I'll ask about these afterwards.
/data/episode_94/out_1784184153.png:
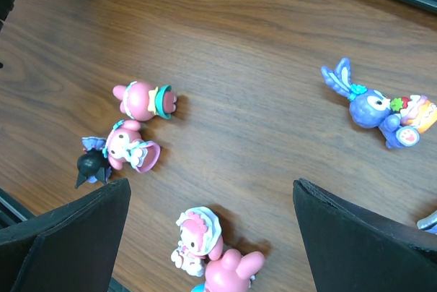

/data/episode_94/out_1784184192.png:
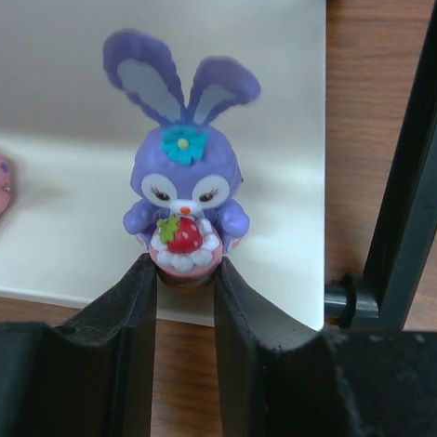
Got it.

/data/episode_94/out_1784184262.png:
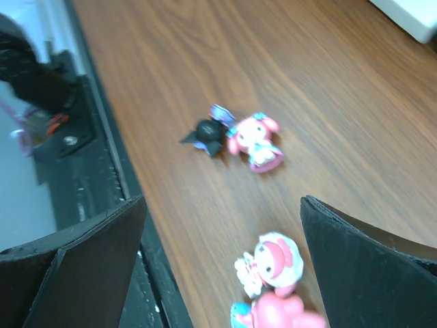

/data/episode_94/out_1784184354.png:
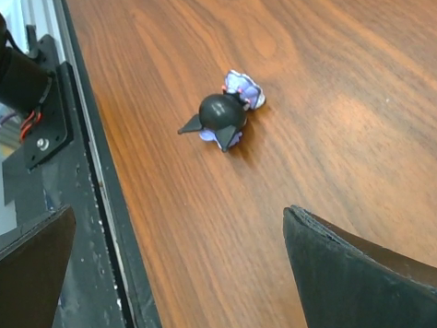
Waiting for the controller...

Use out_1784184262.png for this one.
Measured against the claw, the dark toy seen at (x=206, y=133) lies left.
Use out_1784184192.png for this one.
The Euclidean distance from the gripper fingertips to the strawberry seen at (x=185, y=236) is three centimetres.
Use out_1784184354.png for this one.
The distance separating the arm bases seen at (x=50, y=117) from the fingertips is thirty-one centimetres.
